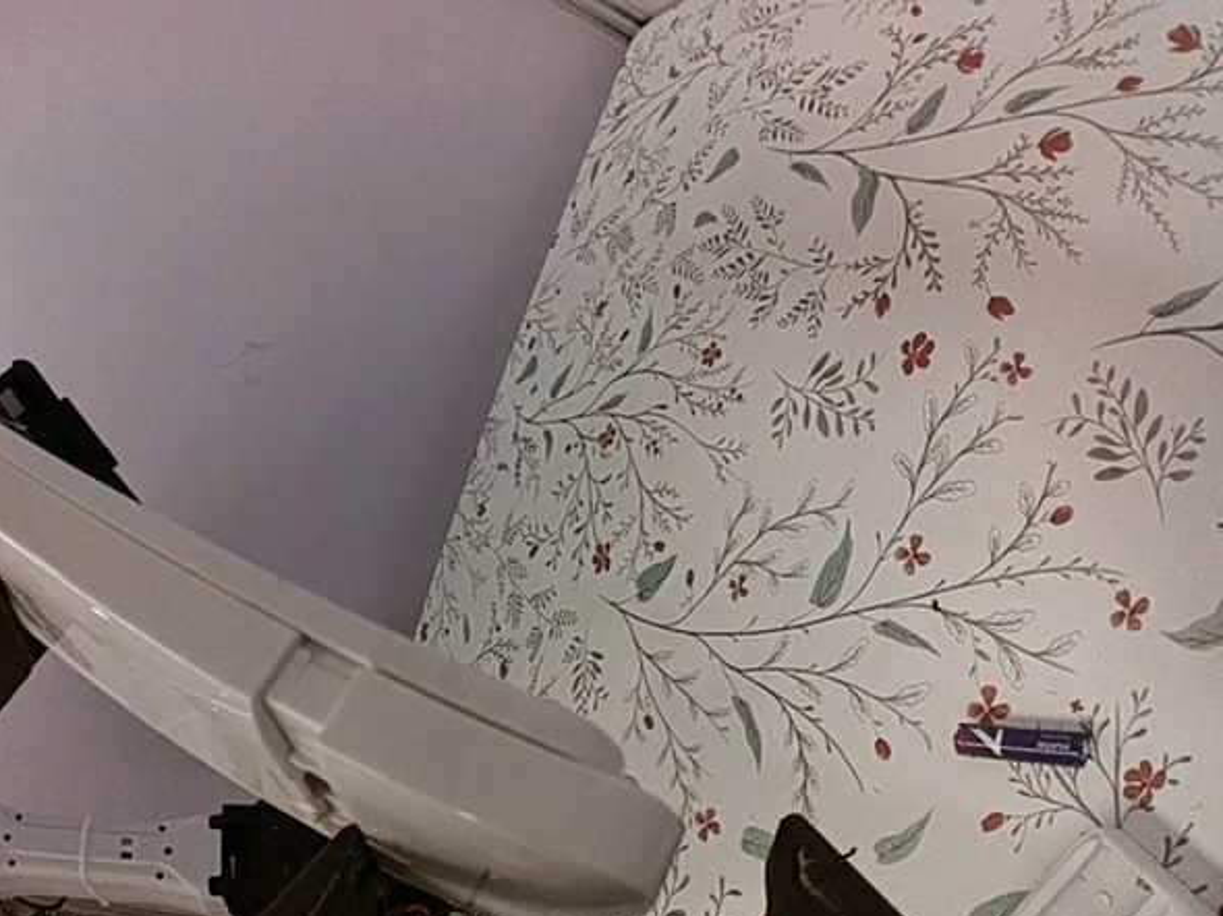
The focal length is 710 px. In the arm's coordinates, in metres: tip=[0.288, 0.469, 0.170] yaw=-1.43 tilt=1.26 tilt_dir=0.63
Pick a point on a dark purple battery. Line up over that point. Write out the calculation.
Dark purple battery: at (1060, 747)
Spot straight below the gripper: (572, 855)
Error right in the picture ~ 0.022 m
Error up in the picture ~ 0.016 m
Picture right, in the arm's axes = (cos(yaw), sin(yaw)) = (cos(-1.43), sin(-1.43)) = (0.140, -0.990)
Picture up, in the arm's axes = (-sin(yaw), cos(yaw)) = (0.990, 0.140)
Move = error right * picture right + error up * picture up = 0.022 * (0.140, -0.990) + 0.016 * (0.990, 0.140) = (0.019, -0.020) m
Target = tip + move = (0.288, 0.469) + (0.019, -0.020) = (0.307, 0.449) m
Length of the move = sqrt(0.019**2 + (-0.020)**2) = 0.028 m
Already lined up (within 0.02 m)? 0.028 >= 0.02, so no
